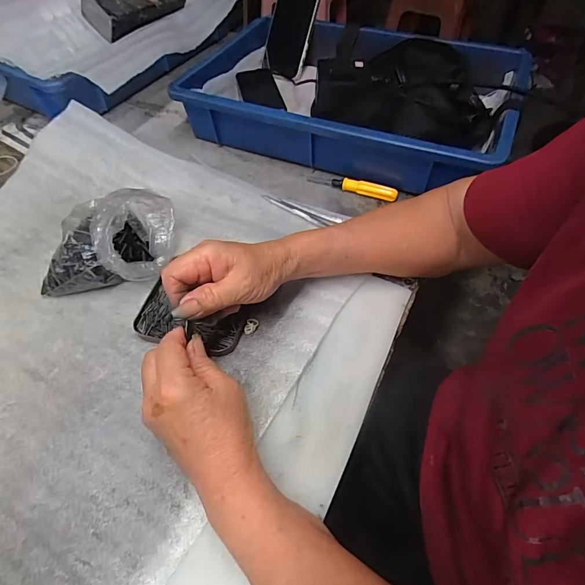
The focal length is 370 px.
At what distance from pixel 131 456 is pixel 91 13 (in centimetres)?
63.0

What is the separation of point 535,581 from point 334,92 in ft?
1.884

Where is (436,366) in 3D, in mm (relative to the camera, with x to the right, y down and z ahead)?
(406, 209, 1046)

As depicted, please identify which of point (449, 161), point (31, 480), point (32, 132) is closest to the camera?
point (31, 480)

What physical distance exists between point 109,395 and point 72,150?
12.46 inches

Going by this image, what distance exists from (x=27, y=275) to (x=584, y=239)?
49.1 cm

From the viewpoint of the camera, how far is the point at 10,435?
0.967 ft

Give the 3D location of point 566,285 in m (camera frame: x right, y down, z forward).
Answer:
(0.172, -0.005, 0.232)

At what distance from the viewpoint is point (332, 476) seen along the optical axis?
0.899 feet

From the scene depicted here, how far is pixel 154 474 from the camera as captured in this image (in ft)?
0.920

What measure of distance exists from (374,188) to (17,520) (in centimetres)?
46.1

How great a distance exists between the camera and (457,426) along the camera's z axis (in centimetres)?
31.8

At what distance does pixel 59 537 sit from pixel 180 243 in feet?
0.928

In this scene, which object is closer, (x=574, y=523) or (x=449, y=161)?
(x=574, y=523)

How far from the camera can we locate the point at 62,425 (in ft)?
0.995

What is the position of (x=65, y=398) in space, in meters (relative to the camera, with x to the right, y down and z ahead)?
(-0.195, 0.091, 0.318)

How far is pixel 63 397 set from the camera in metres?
0.319

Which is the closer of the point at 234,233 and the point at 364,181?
the point at 234,233

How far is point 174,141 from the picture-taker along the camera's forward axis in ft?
1.797

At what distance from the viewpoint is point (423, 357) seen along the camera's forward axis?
3.496ft

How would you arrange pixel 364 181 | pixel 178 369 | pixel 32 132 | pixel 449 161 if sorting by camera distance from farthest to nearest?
pixel 32 132
pixel 364 181
pixel 449 161
pixel 178 369

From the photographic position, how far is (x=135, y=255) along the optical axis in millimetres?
406

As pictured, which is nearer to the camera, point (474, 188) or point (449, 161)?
point (474, 188)
